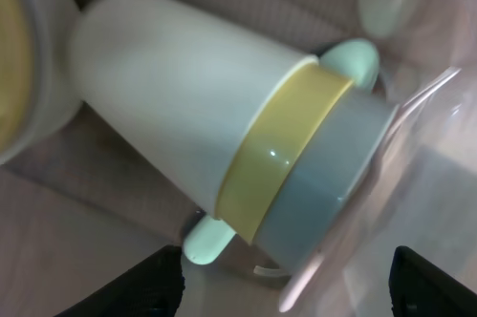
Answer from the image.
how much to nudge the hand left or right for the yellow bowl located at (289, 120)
0.3 centimeters right
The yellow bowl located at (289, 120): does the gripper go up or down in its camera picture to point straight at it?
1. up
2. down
1. up
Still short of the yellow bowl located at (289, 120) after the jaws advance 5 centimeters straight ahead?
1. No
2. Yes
1. No
